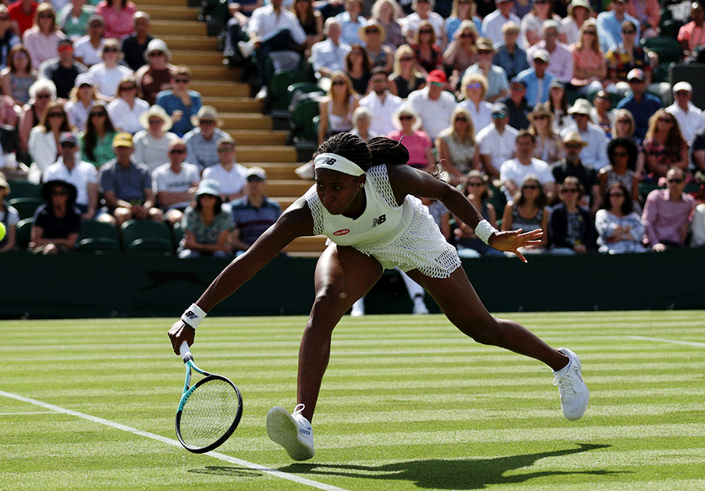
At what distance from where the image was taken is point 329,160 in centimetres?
554

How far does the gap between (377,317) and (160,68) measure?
4907mm

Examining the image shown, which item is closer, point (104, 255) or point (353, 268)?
point (353, 268)

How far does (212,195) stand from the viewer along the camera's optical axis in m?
14.9

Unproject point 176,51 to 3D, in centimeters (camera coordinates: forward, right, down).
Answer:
(1995, -278, -308)

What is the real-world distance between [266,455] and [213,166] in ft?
34.8

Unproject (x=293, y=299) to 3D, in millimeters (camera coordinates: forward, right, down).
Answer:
(15354, -712, 659)

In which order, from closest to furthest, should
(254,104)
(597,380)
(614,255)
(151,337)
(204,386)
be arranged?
(204,386) < (597,380) < (151,337) < (614,255) < (254,104)

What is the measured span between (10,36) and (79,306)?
4.40 metres

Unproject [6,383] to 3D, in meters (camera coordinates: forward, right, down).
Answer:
(8.91, -2.43, 0.97)

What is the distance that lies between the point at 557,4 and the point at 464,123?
15.2 ft

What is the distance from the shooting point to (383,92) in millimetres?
16672

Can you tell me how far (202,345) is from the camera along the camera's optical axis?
1163 centimetres

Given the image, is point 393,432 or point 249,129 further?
point 249,129

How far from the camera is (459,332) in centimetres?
1299

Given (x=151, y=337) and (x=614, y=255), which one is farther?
(x=614, y=255)

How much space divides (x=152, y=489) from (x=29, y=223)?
10.4m

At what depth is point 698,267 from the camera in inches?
647

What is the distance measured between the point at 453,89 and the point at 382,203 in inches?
495

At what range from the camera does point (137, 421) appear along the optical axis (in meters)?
7.02

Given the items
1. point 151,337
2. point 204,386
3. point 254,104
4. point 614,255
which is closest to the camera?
point 204,386

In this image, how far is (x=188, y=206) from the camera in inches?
604

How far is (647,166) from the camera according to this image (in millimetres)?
17493
